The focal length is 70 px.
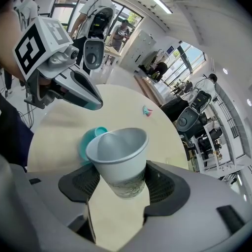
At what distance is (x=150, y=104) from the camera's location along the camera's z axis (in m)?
0.608

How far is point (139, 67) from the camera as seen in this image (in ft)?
11.154

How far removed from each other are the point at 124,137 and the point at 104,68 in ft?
9.871

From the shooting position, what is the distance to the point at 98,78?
5.721 ft

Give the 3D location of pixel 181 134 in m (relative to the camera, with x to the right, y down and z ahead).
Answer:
(1.054, 0.154, 1.239)

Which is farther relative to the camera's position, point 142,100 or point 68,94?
point 142,100

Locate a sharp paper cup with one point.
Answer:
(121,158)

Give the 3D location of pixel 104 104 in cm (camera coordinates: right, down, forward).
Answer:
(-10.2, -10.3, 33.9)

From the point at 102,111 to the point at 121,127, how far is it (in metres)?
0.112

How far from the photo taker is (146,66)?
3.287 metres

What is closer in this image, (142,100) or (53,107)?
(53,107)

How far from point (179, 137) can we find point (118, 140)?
0.779 meters

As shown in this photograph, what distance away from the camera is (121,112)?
1.227 feet

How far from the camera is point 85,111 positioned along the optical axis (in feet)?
0.883

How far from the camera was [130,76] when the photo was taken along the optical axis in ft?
9.500

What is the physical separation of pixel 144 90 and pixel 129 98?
8.241 ft

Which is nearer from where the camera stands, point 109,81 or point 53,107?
point 53,107

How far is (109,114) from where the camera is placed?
1.067 ft
